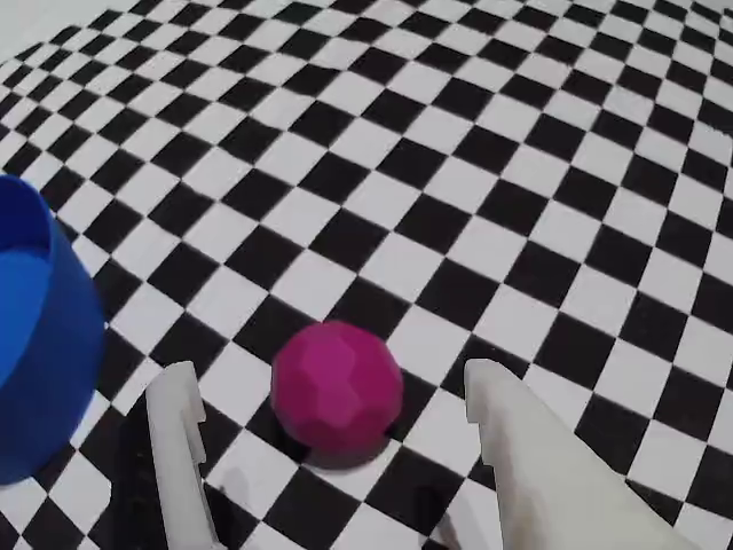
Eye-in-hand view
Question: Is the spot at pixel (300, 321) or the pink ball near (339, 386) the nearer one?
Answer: Going with the pink ball near (339, 386).

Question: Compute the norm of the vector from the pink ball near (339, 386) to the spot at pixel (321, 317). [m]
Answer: They're about 0.048 m apart.

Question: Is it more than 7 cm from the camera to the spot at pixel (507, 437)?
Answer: Yes.

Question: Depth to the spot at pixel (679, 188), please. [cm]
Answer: Somewhere near 21.8 cm.

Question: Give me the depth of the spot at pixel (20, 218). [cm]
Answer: Its depth is about 18.7 cm.

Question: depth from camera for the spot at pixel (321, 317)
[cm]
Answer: 18.8 cm.

